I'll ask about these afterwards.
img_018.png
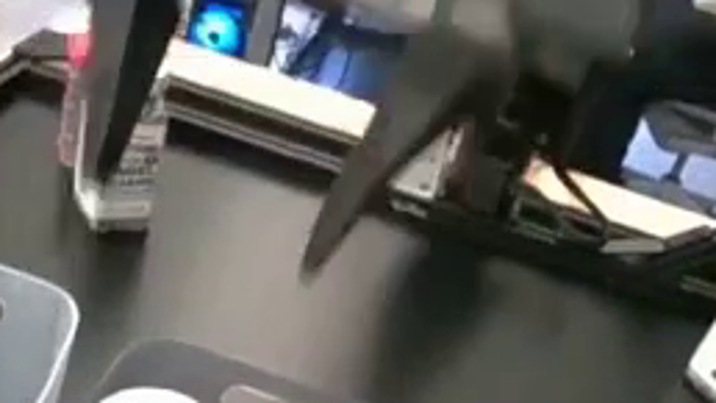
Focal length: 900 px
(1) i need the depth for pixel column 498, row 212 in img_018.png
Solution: roughly 71.7 centimetres
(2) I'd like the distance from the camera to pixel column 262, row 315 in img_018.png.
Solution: roughly 55.4 centimetres
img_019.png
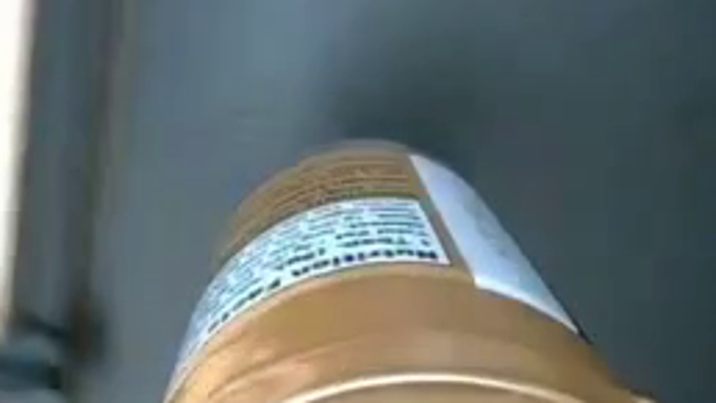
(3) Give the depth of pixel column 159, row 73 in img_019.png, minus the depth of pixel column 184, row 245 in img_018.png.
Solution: -33.7 centimetres
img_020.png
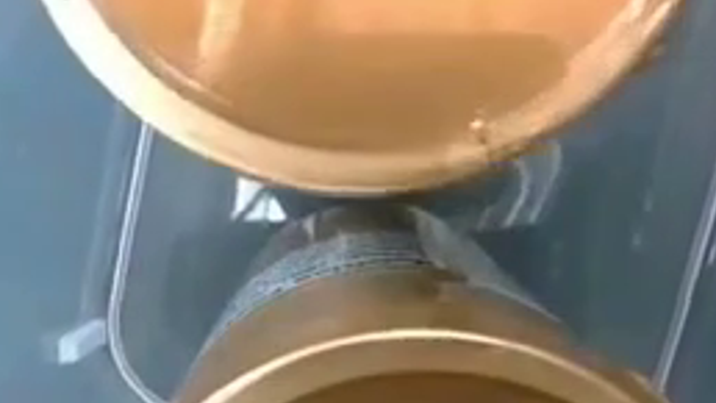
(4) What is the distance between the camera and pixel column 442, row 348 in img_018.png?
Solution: roughly 57.8 centimetres
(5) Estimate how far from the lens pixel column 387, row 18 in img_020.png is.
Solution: roughly 7.6 centimetres
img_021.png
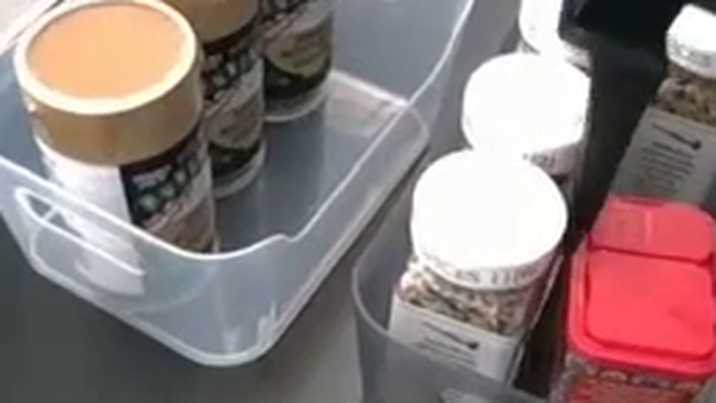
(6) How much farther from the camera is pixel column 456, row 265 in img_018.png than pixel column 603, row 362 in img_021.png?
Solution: 41.5 centimetres
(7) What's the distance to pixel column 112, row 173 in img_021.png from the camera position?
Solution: roughly 30.0 centimetres
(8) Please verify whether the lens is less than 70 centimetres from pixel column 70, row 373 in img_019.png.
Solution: yes
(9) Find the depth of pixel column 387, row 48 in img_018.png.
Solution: roughly 26.9 centimetres
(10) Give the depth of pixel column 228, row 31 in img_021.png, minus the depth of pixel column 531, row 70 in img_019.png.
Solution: 8.7 centimetres
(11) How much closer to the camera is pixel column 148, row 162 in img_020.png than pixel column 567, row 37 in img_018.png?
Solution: 6.8 centimetres
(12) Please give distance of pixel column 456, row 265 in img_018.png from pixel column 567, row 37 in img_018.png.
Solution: roughly 43.7 centimetres
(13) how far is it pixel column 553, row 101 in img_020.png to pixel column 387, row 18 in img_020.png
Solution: roughly 1.5 centimetres
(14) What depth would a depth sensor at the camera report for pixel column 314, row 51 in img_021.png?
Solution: roughly 41.9 centimetres
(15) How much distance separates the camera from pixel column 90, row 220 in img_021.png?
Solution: roughly 31.3 centimetres
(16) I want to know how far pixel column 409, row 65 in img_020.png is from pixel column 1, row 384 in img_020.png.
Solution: roughly 14.5 centimetres
